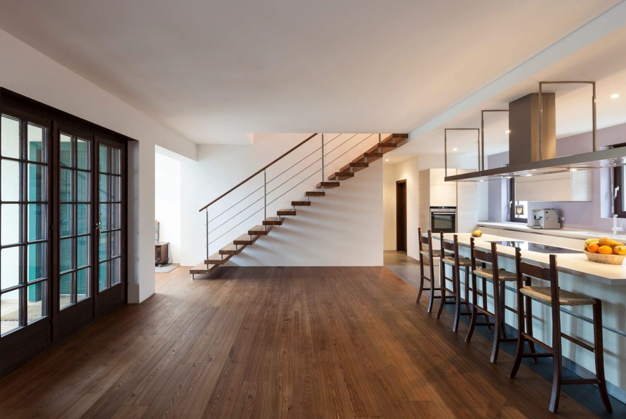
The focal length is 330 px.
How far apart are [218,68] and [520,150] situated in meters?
3.24

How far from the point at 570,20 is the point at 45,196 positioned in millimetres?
4528

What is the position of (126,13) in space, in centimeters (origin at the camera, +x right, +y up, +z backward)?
(-126, 132, -220)

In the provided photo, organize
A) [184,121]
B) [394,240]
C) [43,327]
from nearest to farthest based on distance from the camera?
[43,327], [184,121], [394,240]

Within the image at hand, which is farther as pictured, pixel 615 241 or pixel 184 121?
pixel 184 121

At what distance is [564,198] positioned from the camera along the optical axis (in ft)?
18.0

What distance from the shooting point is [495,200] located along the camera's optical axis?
7641mm

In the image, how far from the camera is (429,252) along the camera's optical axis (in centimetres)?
404

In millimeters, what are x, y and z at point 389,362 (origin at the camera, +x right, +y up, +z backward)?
(662, -1319, -2822)

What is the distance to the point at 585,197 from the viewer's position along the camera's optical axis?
5332 mm

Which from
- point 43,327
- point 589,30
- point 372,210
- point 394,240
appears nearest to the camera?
point 589,30

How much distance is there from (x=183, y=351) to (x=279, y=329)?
3.26ft

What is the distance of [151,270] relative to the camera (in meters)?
4.93

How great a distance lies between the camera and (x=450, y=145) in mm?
6465

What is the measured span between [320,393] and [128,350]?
6.27 feet

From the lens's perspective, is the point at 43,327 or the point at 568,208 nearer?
the point at 43,327

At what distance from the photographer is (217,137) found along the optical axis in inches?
250

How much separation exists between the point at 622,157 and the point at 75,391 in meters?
4.23

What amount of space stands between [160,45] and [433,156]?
631 cm

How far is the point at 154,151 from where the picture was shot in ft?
16.5

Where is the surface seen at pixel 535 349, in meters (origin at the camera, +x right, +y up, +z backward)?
(2.12, -1.33, -3.11)

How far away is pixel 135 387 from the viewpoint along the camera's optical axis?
2449mm

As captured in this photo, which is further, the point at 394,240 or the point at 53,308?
the point at 394,240
